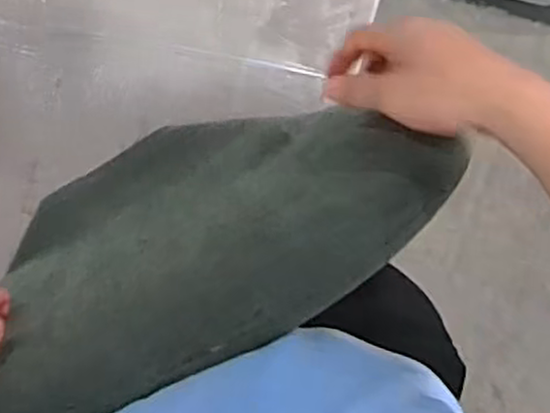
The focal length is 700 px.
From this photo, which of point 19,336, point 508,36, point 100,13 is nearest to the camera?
point 19,336

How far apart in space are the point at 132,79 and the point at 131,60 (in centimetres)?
1.8

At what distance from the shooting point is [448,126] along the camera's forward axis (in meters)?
0.48

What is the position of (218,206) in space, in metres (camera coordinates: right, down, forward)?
(-0.047, 0.000, 0.566)

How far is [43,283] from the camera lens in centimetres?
57.2

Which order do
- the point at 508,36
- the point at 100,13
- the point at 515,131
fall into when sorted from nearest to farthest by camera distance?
the point at 515,131, the point at 100,13, the point at 508,36

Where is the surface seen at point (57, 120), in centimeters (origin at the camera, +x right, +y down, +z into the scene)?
(-21.2, -8.3, 65.7)

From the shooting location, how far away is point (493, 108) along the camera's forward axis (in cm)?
46.0

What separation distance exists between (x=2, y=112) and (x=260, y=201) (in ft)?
0.93

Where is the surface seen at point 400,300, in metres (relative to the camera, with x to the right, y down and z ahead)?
(0.122, 0.093, 0.743)

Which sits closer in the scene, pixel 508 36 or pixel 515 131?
pixel 515 131

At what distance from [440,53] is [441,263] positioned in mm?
1009

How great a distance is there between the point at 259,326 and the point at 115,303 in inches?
4.27

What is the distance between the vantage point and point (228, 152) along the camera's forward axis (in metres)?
0.64

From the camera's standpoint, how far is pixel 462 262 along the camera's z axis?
4.925ft

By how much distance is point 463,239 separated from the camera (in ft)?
4.85

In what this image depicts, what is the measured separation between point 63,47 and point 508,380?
3.811 ft

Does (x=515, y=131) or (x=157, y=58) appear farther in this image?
(x=157, y=58)

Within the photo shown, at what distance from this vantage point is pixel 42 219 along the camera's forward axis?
0.65 m

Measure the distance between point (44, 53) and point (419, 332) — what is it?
452 mm

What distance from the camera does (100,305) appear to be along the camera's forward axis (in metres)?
0.51

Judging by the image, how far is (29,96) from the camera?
0.65 meters

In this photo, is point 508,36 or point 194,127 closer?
point 194,127
